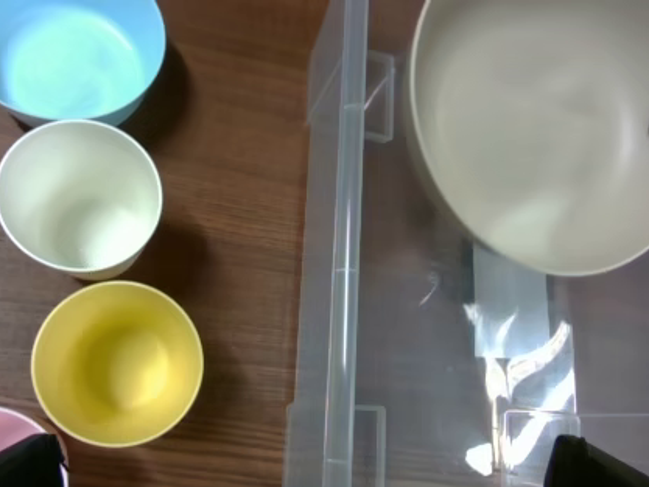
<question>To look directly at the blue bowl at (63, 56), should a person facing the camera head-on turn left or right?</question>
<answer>right</answer>
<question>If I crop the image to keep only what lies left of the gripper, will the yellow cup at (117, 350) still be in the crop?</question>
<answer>yes</answer>
